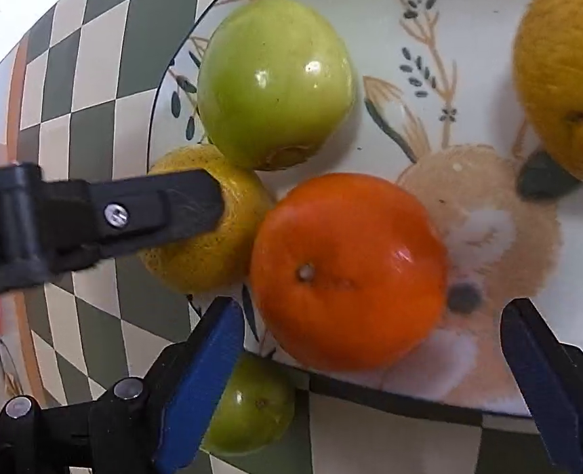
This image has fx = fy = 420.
Taking depth into account, the point at (468, 269) and the point at (464, 36) are 0.08 meters apart.
Between the point at (196, 428) and the point at (312, 195), the more distant from the lens is the point at (312, 195).
The distance from the camera to the point at (468, 269) is 0.13 meters.
From where the picture was taken, the point at (464, 36) is about 0.12 meters away.
Of the point at (234, 388) and the point at (194, 100), the shallower in depth is the point at (234, 388).
The picture puts the point at (313, 39) at a depth of 0.12 meters.
The point at (196, 428) and the point at (313, 39) are 0.11 meters apart.
